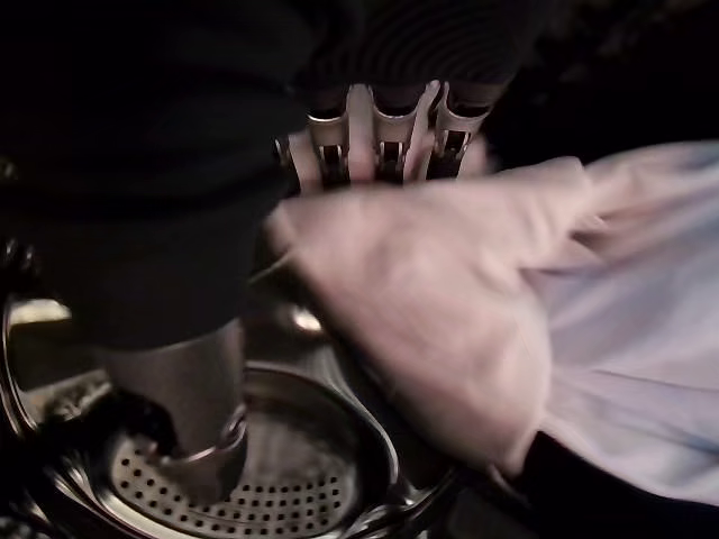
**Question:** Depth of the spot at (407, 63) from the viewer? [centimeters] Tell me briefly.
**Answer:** The depth of the spot at (407, 63) is 6.1 cm.

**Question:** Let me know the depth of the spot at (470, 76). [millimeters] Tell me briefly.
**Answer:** Looking through the camera, the spot at (470, 76) is about 66 mm away.

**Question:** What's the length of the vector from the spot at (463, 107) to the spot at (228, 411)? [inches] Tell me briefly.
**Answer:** The distance separating the spot at (463, 107) and the spot at (228, 411) is roughly 4.2 in.

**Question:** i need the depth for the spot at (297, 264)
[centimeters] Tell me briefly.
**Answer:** The depth of the spot at (297, 264) is 11.7 cm.

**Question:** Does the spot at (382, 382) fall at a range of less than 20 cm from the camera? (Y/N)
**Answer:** Y

